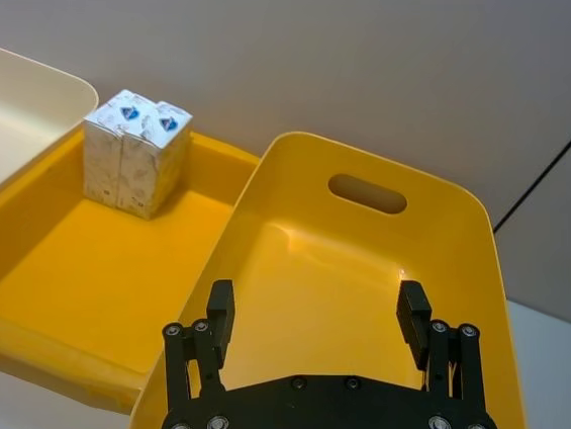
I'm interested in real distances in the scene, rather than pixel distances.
Q: Compute the norm of the vector from the point at (121, 27) to the point at (295, 348). Answer in a sentence.
A: The distance is about 33.1 centimetres.
Q: From where the camera stands, is the point at (121, 27) or the point at (189, 427) closer? Tell me briefly.
A: the point at (189, 427)
Q: Now find how far the point at (352, 256) is from the point at (189, 427). Tell me briefly.
A: Estimated: 33.8 centimetres.
Q: What's the depth to the point at (295, 348)? Tell me briefly.
A: Roughly 35.1 centimetres from the viewpoint.
Q: what's the real distance the point at (322, 239) to the point at (254, 186)
Answer in a sentence.
A: It comes to 13.5 centimetres.
Q: Along the camera's viewing axis, how much farther is the point at (322, 239) than the point at (254, 186)? Answer in a sentence.
A: The point at (322, 239) is 10.7 centimetres farther back.
